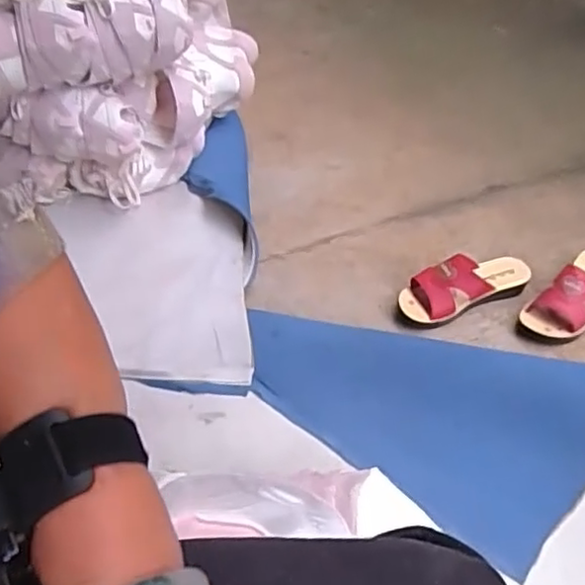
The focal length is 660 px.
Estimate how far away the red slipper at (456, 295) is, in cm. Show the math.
Edge pixels: (398, 311), (523, 261)
True size parallel to the image plane ≈ 21.6 cm
Size in the image = √((523 - 398)² + (311 - 261)²) = 135 px
Depth = focal length × true size / size in the image = 660 × 21.6 / 135 = 105.6 cm
